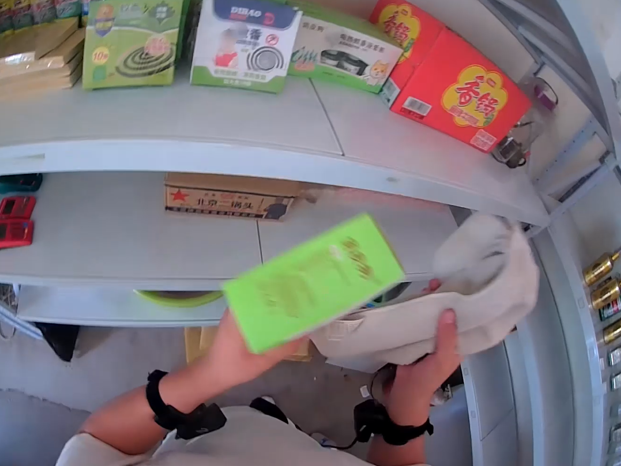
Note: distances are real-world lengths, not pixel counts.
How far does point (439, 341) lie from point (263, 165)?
30.3 centimetres

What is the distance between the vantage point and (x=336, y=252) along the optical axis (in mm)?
201

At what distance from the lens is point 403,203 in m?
0.946

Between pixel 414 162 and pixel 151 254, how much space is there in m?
0.704

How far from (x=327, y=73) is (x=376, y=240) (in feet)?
1.322

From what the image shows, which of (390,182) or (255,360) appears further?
(390,182)

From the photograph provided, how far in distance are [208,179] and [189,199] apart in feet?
0.252

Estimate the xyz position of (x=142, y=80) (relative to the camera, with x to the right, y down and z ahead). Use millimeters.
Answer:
(-214, -210, 298)

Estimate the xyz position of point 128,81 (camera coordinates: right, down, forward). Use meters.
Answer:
(-0.231, -0.208, 0.290)

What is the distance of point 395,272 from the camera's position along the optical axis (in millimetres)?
203

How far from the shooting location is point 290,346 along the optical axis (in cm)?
28.0

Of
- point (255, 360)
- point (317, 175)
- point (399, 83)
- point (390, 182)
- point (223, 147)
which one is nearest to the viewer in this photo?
point (255, 360)

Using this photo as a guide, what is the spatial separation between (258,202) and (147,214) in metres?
0.288

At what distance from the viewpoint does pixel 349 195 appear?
3.064ft

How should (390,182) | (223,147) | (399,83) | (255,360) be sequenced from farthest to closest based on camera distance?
(399,83), (390,182), (223,147), (255,360)

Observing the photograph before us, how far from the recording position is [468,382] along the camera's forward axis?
112.3 centimetres

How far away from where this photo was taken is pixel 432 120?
0.570m

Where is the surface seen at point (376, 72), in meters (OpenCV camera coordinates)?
(0.142, -0.315, 0.500)

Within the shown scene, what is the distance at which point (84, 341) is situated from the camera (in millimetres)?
1007

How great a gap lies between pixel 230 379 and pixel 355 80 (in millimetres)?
547

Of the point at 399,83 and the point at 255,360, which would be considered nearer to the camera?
the point at 255,360

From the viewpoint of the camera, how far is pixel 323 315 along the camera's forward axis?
0.619 ft
